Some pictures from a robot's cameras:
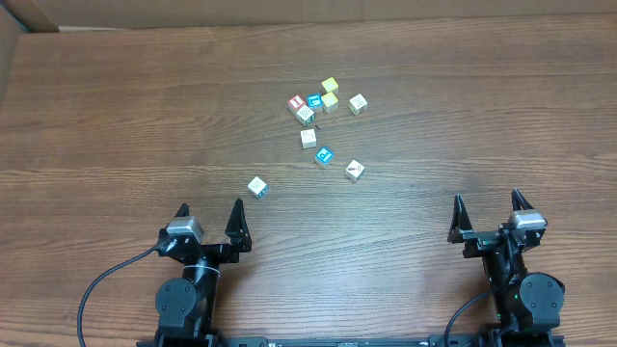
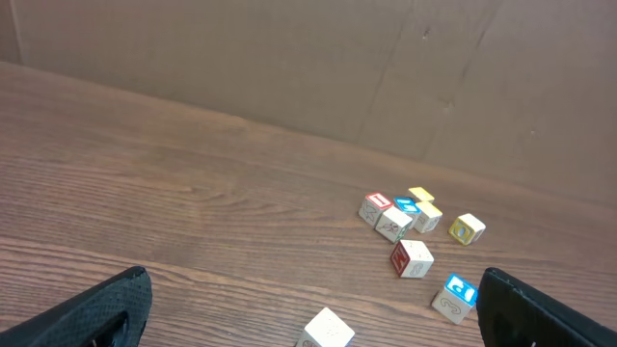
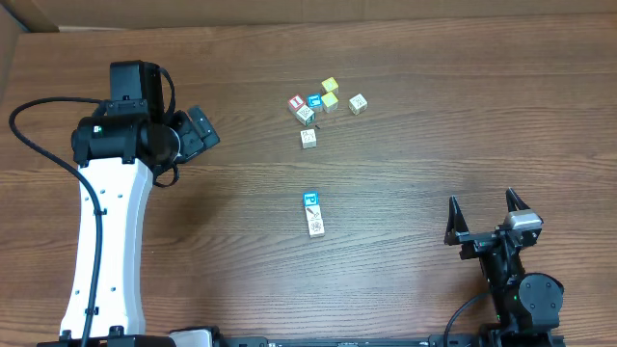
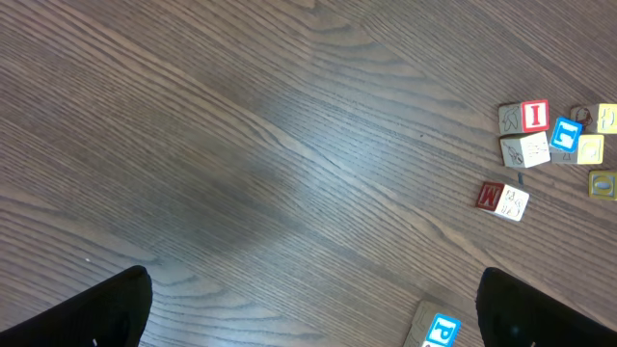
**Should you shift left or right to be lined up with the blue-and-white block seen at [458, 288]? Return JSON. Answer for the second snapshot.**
{"result": "right"}

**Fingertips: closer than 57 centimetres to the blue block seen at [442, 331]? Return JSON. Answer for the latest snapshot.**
{"result": true}

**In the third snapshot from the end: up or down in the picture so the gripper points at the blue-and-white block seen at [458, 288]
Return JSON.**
{"result": "down"}

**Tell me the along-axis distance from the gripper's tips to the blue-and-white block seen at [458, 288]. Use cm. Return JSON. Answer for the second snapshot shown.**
{"result_cm": 16.0}

